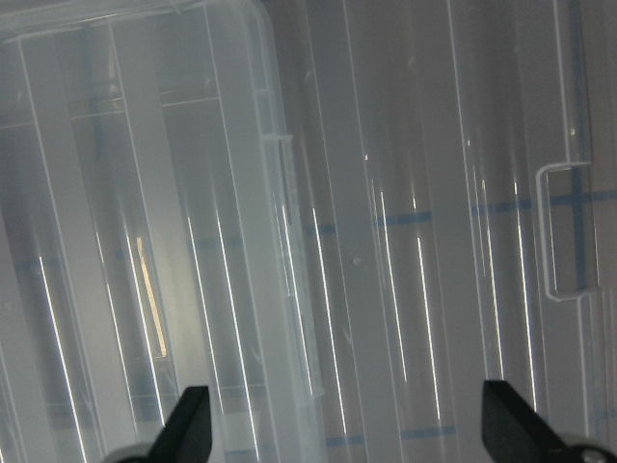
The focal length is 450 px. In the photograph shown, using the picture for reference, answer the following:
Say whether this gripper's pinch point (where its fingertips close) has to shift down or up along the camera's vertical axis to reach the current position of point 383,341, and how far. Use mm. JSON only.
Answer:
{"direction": "down", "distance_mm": 61}

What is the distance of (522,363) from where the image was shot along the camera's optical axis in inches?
19.17

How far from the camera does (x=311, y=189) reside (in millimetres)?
464

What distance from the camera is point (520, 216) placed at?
46.3 centimetres

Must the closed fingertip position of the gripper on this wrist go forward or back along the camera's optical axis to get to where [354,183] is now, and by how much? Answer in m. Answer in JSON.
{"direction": "forward", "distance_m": 0.302}

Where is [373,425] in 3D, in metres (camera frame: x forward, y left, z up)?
(0.503, -0.072, -0.217)

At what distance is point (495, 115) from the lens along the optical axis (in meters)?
0.448

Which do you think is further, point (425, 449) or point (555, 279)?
point (425, 449)

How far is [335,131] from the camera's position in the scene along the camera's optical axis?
0.454m

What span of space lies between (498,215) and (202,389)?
0.402m

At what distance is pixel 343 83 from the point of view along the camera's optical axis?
446mm

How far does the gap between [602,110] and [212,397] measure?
0.506m

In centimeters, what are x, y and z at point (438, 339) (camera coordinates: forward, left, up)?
(48.6, -13.9, -11.5)

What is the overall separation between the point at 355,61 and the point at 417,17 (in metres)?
0.072

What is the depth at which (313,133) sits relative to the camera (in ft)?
1.494

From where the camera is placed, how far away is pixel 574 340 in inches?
18.94

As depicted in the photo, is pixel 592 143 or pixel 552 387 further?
pixel 552 387

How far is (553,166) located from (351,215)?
0.211 meters

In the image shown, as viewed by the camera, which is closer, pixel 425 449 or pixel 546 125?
pixel 546 125

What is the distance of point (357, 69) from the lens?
44.4 centimetres

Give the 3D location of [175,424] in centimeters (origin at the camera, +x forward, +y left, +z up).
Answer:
(12.1, 3.6, -5.2)

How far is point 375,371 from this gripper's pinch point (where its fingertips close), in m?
0.352

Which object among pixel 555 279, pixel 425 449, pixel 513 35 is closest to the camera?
pixel 513 35

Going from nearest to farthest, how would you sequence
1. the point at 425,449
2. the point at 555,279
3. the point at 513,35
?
the point at 513,35, the point at 555,279, the point at 425,449

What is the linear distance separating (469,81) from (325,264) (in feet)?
0.771

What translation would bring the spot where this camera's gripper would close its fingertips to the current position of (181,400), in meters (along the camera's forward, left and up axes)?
(-0.026, 0.051, 0.007)

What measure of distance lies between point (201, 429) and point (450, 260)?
1.259 feet
